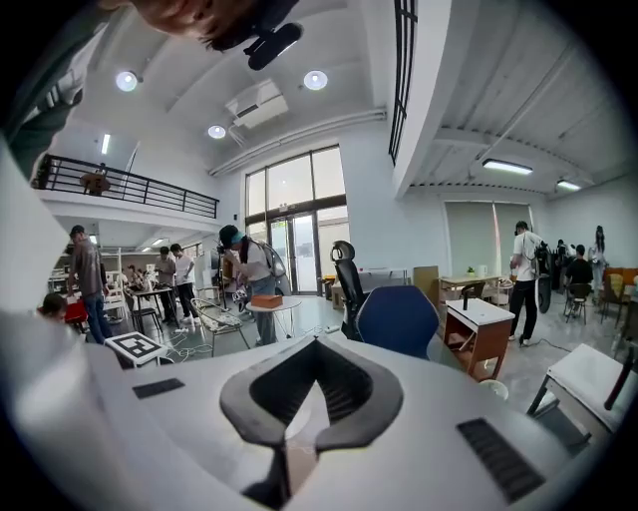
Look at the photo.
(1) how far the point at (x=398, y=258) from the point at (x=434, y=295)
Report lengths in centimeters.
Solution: 114.5 centimeters
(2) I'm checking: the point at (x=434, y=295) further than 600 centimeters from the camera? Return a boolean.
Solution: false
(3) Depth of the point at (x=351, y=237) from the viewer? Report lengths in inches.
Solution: 135.6 inches
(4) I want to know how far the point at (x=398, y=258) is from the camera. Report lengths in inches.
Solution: 121.8 inches
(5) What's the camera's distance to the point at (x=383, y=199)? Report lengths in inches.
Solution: 123.9 inches
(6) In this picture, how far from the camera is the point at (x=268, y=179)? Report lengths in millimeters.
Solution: 4332 millimeters
